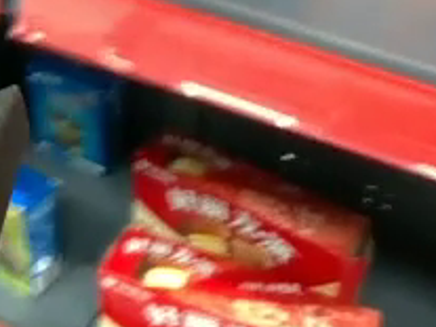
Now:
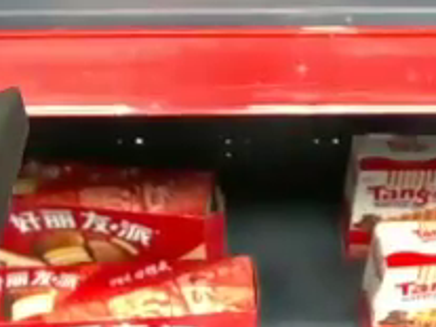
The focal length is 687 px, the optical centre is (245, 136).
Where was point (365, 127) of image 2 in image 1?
out of view
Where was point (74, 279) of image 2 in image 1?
[211, 268]
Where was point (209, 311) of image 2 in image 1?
out of view
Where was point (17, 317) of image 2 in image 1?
[148, 283]
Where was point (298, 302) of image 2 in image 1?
out of view
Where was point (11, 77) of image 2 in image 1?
[239, 71]
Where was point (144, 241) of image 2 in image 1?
[283, 258]
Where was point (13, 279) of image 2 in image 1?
[157, 246]
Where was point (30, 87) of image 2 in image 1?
[252, 86]
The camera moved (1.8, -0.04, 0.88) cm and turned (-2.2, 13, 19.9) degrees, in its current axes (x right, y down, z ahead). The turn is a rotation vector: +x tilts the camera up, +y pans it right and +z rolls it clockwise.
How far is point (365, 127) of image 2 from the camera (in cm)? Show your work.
Match in image 1: out of view, so can't triangulate
Estimated depth ≈ 74.5 cm
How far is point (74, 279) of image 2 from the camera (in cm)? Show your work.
Match in image 1: (211, 268)
Lens distortion: small
Without the rotation = (211, 268) rotated by (2.2, -13, -19.9) degrees = (99, 276)
Shift in x = 99 - 74 = 25 px
Pixels from centre = 99 - 245 = -146 px
Depth = (focal length * move right - pixels from centre * move ahead) / shift = (687 * 1.8 - (-146) * 0.88) / 25 = (1236.6 - (-128.48)) / 25 = 1365.08 / 25 = 54.6 cm
